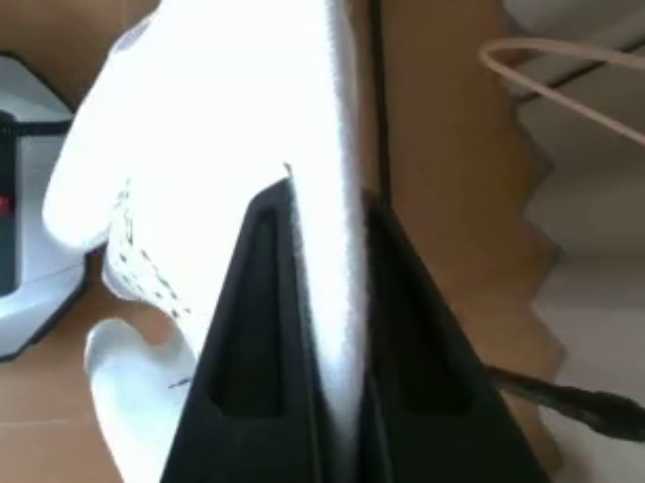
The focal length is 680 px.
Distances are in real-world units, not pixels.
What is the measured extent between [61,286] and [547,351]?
0.943 meters

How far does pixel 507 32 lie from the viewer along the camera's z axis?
1.387 meters

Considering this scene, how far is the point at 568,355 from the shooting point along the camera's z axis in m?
1.400

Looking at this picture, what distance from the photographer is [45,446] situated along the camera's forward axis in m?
1.203

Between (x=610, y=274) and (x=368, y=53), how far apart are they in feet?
1.983

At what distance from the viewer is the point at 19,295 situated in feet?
3.052

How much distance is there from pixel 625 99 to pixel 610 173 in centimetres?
13.8

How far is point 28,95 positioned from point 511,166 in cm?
91.4

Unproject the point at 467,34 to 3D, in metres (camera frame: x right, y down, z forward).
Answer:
(0.286, -0.414, 1.367)

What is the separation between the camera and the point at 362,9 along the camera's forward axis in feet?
4.328

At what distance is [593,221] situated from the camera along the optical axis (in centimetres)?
129.5

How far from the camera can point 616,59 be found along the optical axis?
1082 millimetres

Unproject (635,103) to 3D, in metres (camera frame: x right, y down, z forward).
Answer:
(0.506, -0.224, 1.135)

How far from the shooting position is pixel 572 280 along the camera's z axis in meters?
1.378

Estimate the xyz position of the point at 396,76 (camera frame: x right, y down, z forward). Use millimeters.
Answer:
(140, -322, 1330)

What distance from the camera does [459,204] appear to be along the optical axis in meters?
1.353
